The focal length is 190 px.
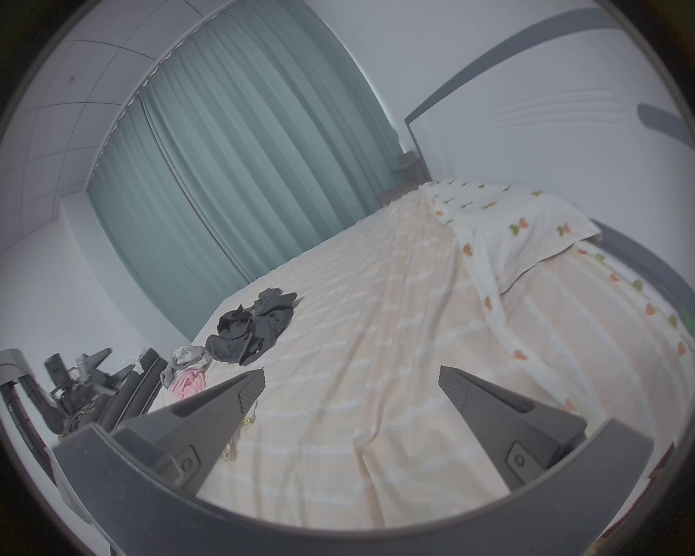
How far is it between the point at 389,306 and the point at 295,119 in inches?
58.67

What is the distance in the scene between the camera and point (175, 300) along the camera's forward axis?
1.764 m

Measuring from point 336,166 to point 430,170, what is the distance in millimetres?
700

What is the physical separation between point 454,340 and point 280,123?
5.391 ft

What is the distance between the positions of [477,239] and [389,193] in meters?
1.221

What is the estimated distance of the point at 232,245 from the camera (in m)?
1.533

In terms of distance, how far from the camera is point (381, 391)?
0.882 ft

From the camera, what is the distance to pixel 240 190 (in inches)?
51.81

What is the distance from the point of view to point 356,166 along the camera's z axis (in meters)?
1.340

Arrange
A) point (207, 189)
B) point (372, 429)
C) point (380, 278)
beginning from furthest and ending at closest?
1. point (207, 189)
2. point (380, 278)
3. point (372, 429)

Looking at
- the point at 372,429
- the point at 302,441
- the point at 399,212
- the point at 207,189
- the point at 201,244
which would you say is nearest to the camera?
the point at 372,429

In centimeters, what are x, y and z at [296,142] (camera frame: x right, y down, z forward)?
(-37.5, -101.4, 118.3)

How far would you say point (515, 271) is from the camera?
11.01 inches

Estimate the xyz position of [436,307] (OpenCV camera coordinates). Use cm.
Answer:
(16.0, 5.1, 31.4)

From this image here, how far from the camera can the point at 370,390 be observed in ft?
0.924

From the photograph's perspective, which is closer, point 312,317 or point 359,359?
point 359,359

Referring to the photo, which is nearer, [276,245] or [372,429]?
[372,429]

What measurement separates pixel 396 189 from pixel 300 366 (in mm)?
1394

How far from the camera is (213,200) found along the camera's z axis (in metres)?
1.331

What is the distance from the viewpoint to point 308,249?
1.576 meters

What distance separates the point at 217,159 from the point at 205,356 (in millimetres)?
1470

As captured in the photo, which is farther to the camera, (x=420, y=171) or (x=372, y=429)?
(x=420, y=171)

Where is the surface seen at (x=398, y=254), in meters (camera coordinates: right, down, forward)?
(0.146, -0.068, 0.512)
